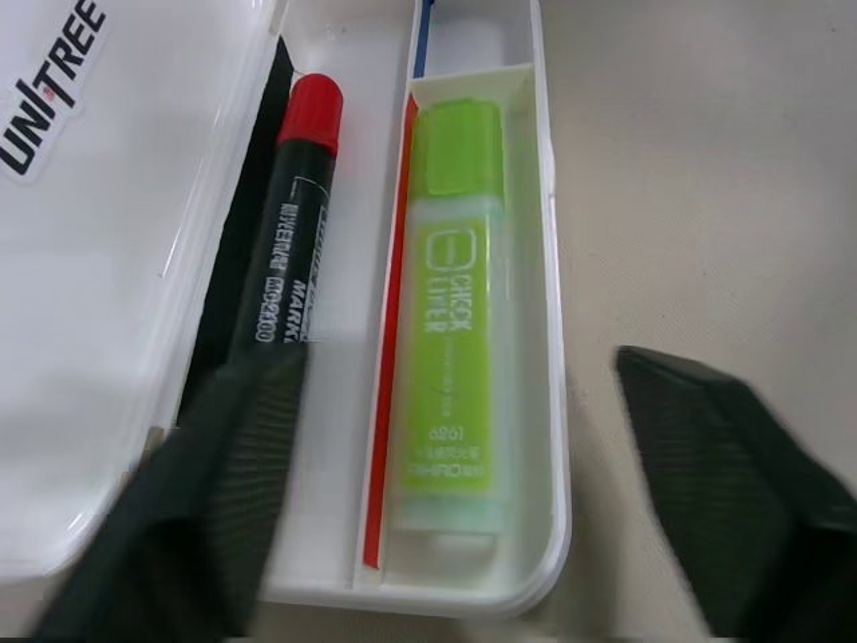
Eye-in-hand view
> If the red cap @ x=314, y=114 drifted to the left in the image, would it gain clearance from the lime-green marker @ x=450, y=465? Return JSON.
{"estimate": "yes"}
> Leave the leftmost of the two items and take the other. Which one gets taken, the lid @ x=457, y=161 or the red cap @ x=314, y=114? Return JSON.
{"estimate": "the lid"}
